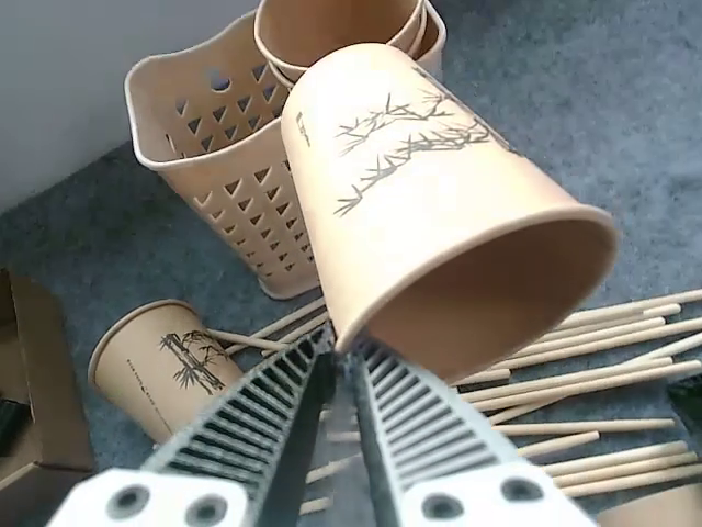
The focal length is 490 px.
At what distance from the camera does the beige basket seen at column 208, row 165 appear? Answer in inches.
9 in.
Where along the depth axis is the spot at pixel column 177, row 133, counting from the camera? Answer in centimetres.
It's 28 cm away.
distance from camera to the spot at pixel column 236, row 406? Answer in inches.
It's roughly 4 in from the lens.
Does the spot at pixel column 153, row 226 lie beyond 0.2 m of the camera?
yes
